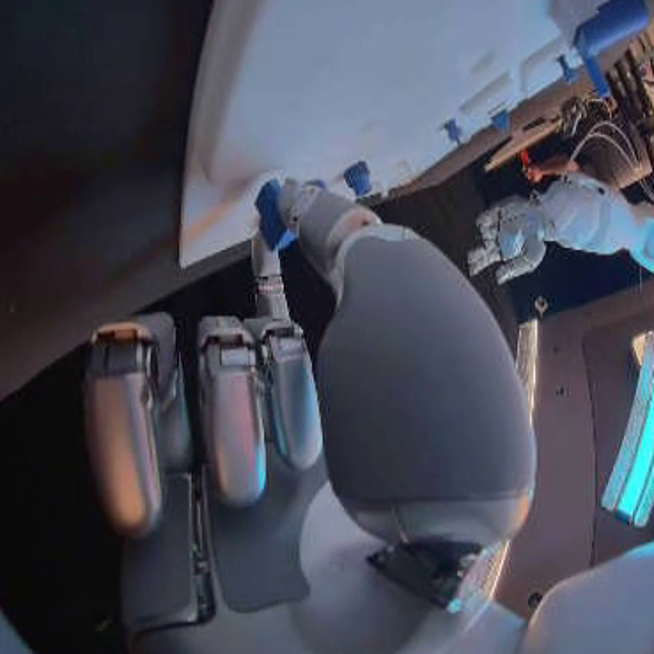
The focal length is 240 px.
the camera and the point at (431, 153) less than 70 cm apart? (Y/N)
Y
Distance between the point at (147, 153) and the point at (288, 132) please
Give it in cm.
approximately 6.0 cm
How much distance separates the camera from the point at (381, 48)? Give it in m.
approximately 0.055 m
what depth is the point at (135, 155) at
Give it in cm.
approximately 6.6 cm
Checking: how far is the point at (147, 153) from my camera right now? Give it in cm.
approximately 6.9 cm
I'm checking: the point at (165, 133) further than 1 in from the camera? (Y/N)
Y
